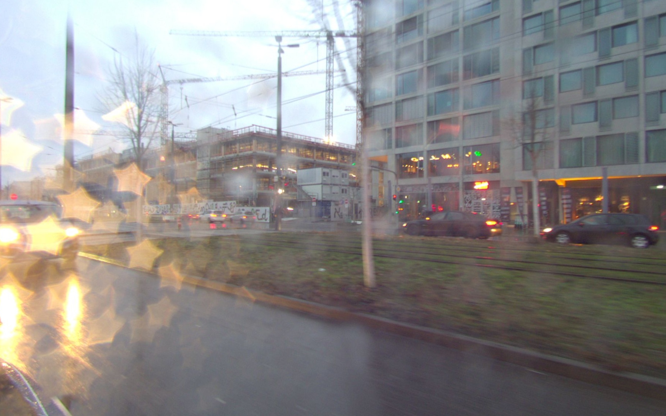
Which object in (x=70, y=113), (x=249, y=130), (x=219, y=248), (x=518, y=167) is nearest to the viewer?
(x=219, y=248)

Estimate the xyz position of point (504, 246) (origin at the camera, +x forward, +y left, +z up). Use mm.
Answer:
(14071, -6317, -1388)

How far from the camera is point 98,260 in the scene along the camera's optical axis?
11.2 m

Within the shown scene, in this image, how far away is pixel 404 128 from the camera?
45342 mm

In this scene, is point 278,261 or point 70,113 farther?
point 70,113

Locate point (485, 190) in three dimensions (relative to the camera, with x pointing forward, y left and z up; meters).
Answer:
(38.78, -15.52, 1.74)

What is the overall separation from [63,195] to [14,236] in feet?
24.6

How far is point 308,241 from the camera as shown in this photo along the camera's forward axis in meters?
16.9

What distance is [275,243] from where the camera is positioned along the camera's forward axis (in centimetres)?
1576

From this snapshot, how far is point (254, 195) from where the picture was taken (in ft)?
240

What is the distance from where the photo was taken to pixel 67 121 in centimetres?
1685

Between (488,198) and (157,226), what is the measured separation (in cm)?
3715

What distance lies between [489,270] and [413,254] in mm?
3389

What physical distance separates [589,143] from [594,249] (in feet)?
74.2

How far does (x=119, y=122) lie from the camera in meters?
13.1

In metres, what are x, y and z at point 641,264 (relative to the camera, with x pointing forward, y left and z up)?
(8.99, -7.28, -1.30)

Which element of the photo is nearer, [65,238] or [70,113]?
[65,238]

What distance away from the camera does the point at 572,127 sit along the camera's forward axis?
31833 millimetres

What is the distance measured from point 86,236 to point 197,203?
56.0m

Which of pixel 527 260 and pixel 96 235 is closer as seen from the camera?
pixel 527 260

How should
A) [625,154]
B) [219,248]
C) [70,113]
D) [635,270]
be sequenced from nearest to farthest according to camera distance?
[635,270]
[219,248]
[70,113]
[625,154]

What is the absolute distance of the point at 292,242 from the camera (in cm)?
1621

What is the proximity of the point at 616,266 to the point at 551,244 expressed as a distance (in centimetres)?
591
